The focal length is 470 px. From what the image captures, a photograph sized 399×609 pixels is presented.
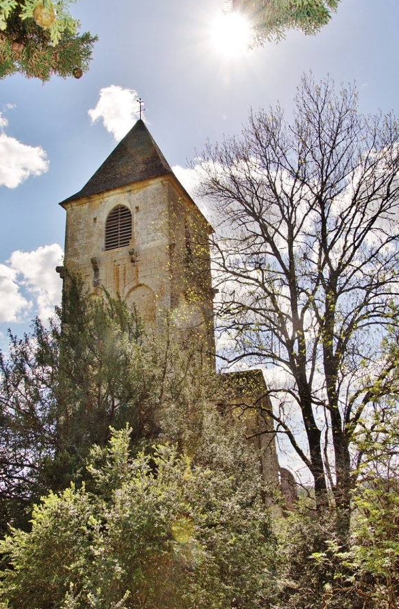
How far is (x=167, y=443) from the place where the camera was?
6.76 metres

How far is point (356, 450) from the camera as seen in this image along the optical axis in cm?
643

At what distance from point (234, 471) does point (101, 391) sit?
9.79 feet

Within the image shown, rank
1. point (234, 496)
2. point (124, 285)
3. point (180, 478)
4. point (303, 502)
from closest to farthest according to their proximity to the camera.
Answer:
point (180, 478)
point (234, 496)
point (303, 502)
point (124, 285)

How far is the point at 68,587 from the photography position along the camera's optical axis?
185 inches

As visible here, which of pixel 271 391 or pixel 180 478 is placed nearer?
pixel 180 478

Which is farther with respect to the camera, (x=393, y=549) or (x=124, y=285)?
(x=124, y=285)

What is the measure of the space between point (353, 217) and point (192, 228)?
234 inches

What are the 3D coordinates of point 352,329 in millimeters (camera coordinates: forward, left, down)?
(9835, -3232, 539)

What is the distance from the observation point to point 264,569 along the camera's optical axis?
6.97 m

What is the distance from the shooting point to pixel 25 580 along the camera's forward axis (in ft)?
15.2

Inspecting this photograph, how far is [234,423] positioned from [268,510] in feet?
14.2

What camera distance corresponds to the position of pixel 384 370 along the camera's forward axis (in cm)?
768

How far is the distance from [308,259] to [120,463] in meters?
7.92

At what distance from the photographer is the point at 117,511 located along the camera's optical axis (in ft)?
15.9

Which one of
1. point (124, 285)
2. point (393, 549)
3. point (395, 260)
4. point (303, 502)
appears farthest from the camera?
point (124, 285)

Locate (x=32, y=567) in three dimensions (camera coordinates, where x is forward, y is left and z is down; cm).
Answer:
(460, 165, 260)

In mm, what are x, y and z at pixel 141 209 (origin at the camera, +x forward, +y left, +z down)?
(18078, 2217, -3641)

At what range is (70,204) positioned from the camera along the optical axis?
64.8 ft

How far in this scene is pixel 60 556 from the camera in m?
4.78

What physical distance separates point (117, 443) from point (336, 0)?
479 centimetres

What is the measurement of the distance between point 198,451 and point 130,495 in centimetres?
393

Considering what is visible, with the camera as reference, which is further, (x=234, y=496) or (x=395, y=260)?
(x=395, y=260)
